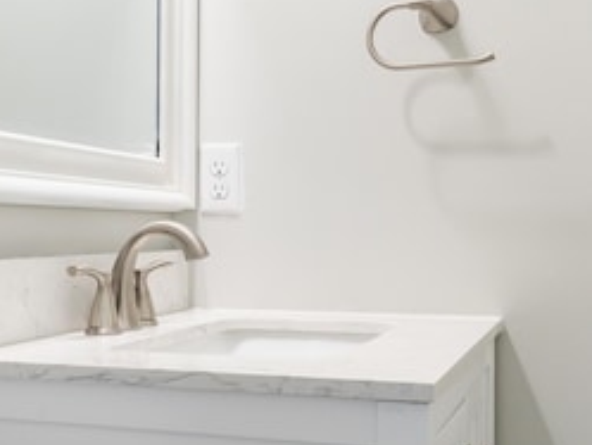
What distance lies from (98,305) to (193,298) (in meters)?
0.39

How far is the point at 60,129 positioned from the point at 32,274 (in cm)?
22

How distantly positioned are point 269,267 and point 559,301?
0.51 metres

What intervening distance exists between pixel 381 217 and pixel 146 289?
432mm

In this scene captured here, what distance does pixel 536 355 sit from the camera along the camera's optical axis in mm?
1334

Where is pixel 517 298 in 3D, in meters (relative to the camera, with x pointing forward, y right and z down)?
(1.35, 0.37, 0.13)

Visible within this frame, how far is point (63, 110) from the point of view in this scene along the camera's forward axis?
1.18 metres

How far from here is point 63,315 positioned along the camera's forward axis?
1139 mm

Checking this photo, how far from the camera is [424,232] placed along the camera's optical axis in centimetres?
140

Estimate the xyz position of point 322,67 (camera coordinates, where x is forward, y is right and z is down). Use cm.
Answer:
(146, 5, -28)

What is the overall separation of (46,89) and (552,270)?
84 centimetres

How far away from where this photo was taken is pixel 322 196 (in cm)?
145

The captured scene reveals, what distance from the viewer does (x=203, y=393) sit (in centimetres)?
84

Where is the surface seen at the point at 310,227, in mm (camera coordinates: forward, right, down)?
(1459, 27, 9)

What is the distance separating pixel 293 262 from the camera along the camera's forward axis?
147cm

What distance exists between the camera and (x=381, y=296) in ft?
4.65

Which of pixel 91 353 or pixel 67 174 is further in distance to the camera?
pixel 67 174

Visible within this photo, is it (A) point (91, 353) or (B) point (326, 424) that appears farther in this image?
(A) point (91, 353)

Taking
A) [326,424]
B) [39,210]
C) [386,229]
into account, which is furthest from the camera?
[386,229]

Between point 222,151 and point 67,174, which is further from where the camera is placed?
point 222,151

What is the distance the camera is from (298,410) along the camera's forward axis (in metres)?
0.81

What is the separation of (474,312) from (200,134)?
0.60 meters

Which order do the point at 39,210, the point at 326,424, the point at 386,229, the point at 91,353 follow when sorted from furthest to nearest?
1. the point at 386,229
2. the point at 39,210
3. the point at 91,353
4. the point at 326,424
